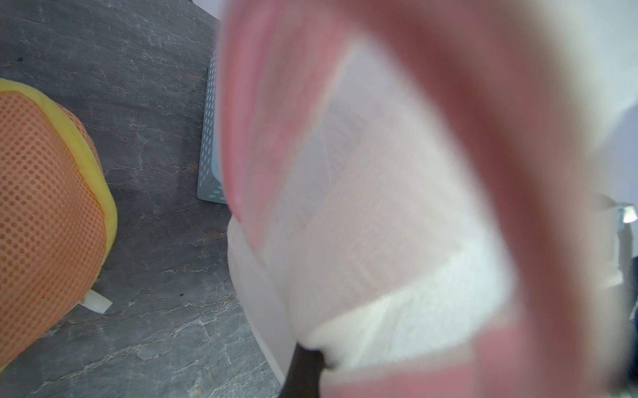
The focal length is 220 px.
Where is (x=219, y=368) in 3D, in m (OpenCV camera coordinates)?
(-0.121, 0.190, 0.264)

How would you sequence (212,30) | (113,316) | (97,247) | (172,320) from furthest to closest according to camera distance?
1. (212,30)
2. (172,320)
3. (113,316)
4. (97,247)

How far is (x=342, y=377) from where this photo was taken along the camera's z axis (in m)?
0.061

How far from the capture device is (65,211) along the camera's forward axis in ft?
0.515

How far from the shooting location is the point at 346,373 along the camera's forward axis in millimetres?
63

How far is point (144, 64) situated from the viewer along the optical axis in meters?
0.336

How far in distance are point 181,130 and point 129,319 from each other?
0.238 m

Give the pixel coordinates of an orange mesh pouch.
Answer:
(44,213)

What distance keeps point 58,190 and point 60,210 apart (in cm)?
1.3

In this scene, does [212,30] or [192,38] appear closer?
[192,38]

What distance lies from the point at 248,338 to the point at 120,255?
17.7cm

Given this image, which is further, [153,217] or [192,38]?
[192,38]

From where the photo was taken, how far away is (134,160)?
0.282 m

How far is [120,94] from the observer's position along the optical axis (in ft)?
0.979

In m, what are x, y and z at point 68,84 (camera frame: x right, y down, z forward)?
(-0.298, -0.123, 0.263)

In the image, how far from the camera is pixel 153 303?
0.802ft

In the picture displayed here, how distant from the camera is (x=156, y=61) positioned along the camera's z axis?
0.352 metres

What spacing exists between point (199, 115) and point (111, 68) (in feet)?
0.369
